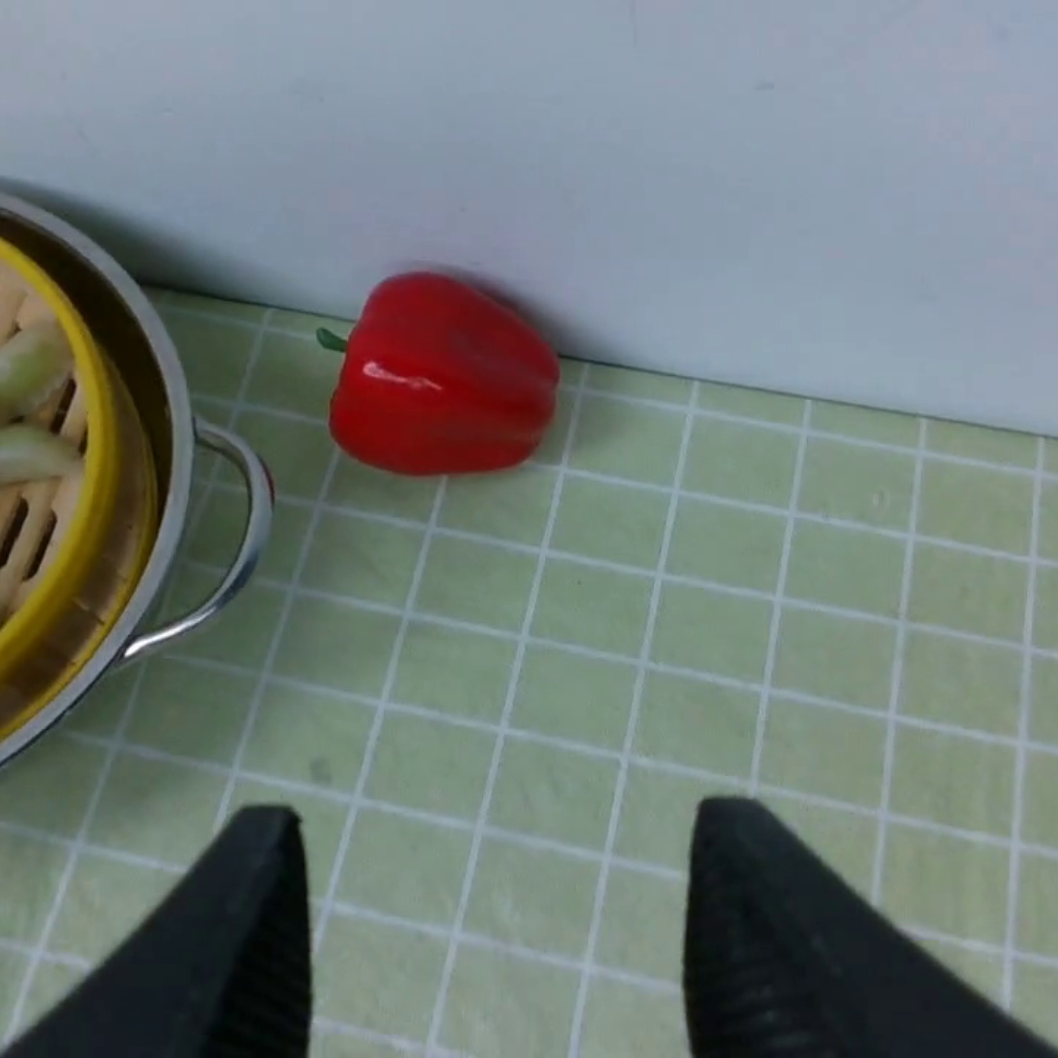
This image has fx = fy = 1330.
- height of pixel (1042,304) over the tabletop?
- 8.6 centimeters
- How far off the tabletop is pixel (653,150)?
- 14.0 centimeters
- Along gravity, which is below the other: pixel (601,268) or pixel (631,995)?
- pixel (631,995)
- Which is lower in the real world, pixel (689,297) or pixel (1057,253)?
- pixel (689,297)
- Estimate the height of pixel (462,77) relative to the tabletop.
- 16.1 centimeters
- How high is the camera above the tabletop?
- 49.6 centimeters
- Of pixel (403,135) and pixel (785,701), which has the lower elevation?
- pixel (785,701)
